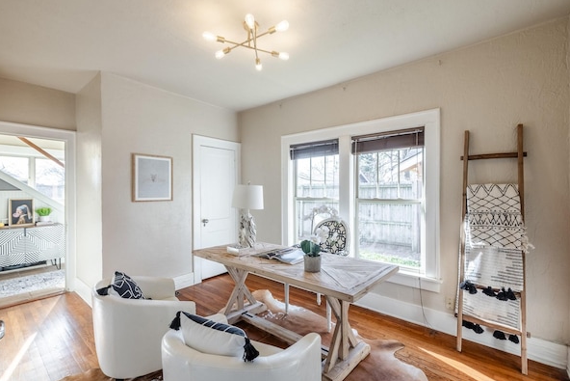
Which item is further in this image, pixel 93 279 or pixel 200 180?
pixel 200 180

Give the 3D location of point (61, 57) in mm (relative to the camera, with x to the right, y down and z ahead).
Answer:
(-2182, -1293, 2706)

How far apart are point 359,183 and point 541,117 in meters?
1.69

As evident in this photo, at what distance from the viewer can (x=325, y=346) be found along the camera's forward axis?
2.38m

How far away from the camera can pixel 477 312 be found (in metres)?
2.38

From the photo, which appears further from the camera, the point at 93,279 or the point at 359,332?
the point at 93,279

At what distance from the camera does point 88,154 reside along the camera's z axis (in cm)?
334

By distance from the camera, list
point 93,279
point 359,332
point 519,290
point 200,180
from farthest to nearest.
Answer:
1. point 200,180
2. point 93,279
3. point 359,332
4. point 519,290

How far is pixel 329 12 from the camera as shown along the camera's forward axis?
2.11 meters

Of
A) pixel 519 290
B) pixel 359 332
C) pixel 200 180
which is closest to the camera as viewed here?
pixel 519 290

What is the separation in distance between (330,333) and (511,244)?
169 centimetres

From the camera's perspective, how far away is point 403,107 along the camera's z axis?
117 inches

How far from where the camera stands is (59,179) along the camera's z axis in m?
5.39

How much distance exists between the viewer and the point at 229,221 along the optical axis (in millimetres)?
4513

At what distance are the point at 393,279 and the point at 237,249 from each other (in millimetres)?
1708

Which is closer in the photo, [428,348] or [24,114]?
[428,348]

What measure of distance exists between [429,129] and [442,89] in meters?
0.39

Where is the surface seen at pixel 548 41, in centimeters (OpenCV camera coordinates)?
(208, -117, 225)

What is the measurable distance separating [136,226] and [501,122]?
3.90 m

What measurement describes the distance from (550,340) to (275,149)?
3480 millimetres

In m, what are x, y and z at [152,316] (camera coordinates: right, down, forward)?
(-0.89, 0.85, 1.84)

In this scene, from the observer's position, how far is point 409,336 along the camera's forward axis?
260 centimetres

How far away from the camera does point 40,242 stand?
446 centimetres
